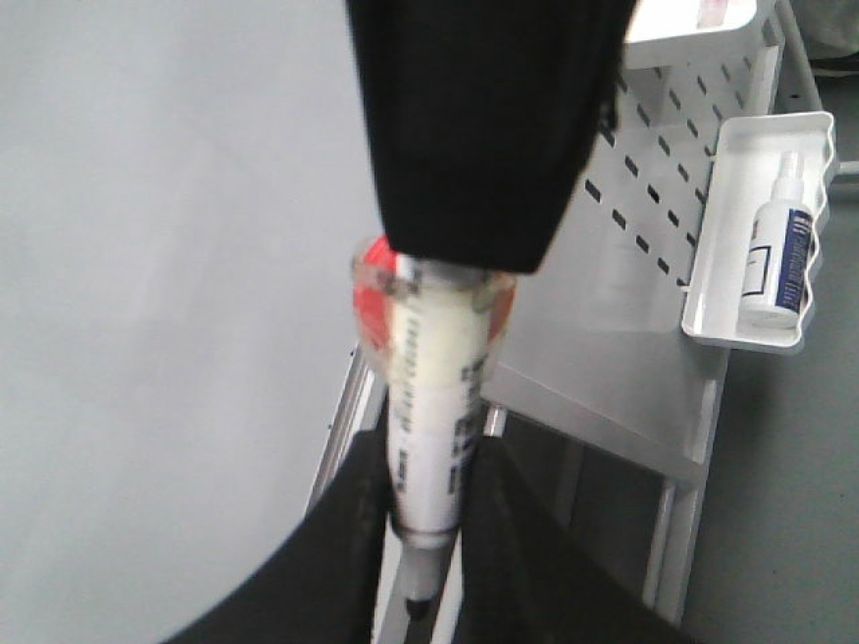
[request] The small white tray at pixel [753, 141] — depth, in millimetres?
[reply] 550 mm
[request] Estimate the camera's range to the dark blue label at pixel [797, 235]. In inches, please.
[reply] 19.2 in
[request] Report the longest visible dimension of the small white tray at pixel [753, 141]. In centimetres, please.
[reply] 19.3 cm
